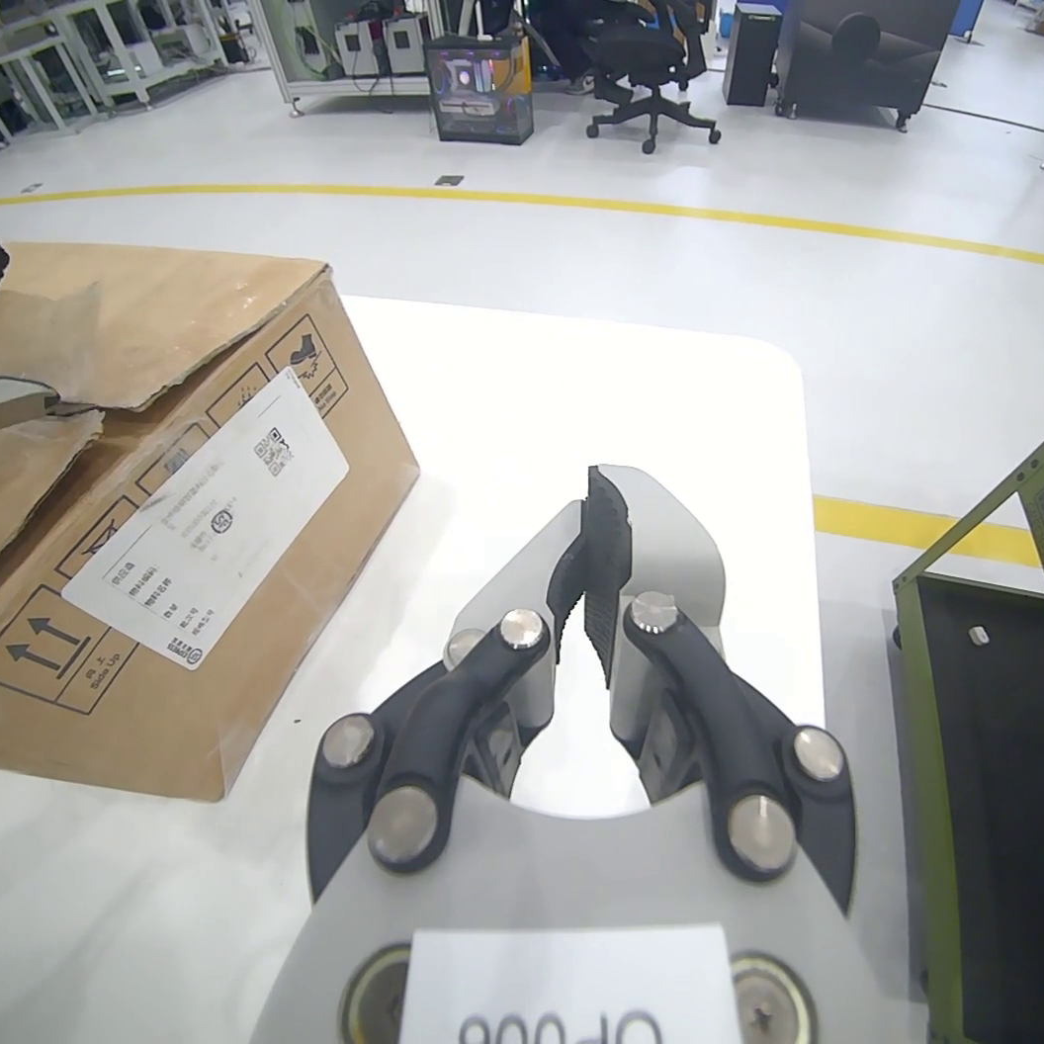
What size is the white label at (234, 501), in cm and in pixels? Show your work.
Physical size ~ 12.7 cm
Endpoints: (125, 634), (314, 407)
Size in the image = sqrt((314 - 125)**2 + (634 - 407)**2) = 295 px
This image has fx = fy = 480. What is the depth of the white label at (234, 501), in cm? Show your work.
Depth = focal length * physical size / size in the image = 480 * 12.7 / 295 = 20.7 cm
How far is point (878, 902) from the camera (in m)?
0.658
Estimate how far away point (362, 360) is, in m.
0.276
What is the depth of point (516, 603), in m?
0.095
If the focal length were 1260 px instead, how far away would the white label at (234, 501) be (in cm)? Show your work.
Depth = focal length * physical size / size in the image = 1260 * 12.7 / 295 = 54.2 cm
